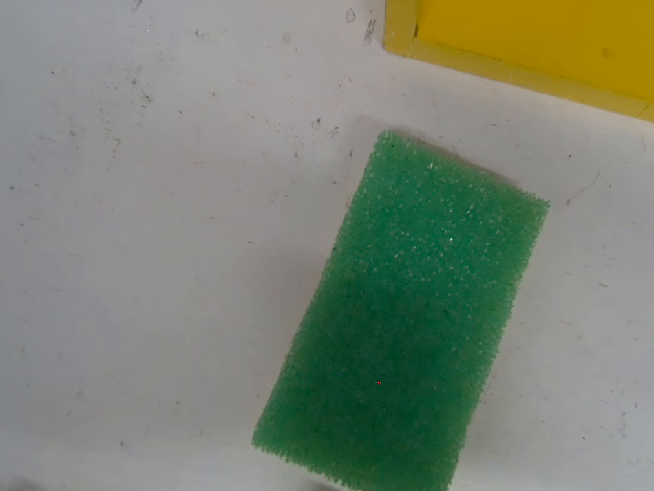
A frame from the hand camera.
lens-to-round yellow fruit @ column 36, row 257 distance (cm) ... not found
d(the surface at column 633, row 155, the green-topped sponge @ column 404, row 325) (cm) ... 12
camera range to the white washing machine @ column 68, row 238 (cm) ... not in this picture
